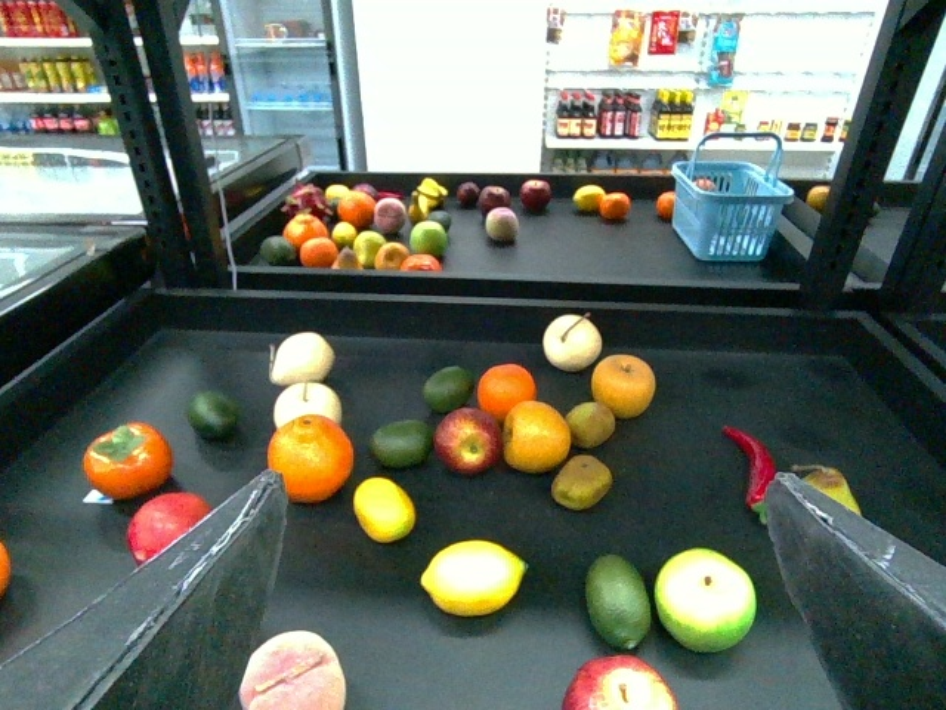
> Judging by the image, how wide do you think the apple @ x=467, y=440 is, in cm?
8.2 cm
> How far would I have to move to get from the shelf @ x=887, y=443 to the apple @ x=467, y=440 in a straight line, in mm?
573 mm
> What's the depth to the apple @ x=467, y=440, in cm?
70.2 cm
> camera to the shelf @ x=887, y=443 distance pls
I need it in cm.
78.8 cm
